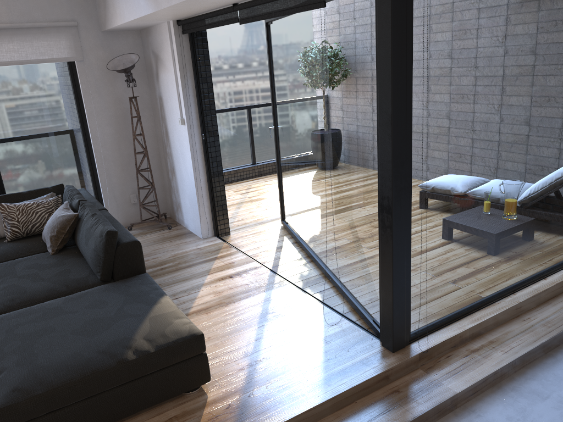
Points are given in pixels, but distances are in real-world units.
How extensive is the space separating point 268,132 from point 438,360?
5138 mm

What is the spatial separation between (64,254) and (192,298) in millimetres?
1052

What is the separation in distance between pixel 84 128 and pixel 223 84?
37788 mm

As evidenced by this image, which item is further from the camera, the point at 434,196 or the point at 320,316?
the point at 320,316

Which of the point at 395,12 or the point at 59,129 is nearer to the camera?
the point at 395,12

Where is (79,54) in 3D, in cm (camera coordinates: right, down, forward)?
(-199, -162, 482)

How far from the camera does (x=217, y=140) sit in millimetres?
4744

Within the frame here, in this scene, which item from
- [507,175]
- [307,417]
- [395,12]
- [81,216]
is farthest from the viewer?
[81,216]

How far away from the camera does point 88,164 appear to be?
5179 mm

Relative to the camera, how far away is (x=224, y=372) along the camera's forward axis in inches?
110

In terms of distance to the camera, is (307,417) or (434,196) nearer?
(307,417)

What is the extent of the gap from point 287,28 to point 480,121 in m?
1.86

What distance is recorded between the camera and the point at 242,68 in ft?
135

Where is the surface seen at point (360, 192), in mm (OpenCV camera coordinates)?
(486, -160, 3006)

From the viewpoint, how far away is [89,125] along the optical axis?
16.5ft

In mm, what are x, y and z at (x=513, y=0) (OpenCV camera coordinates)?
(1303, -1222, 2734)

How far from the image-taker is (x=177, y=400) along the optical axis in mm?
2587

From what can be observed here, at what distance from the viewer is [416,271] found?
112 inches

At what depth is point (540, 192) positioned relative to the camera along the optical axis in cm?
332

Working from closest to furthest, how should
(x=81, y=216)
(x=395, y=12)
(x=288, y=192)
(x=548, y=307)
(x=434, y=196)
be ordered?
(x=395, y=12)
(x=434, y=196)
(x=548, y=307)
(x=81, y=216)
(x=288, y=192)

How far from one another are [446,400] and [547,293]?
139cm

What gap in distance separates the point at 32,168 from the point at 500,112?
14.2ft

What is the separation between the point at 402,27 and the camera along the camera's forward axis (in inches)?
90.8
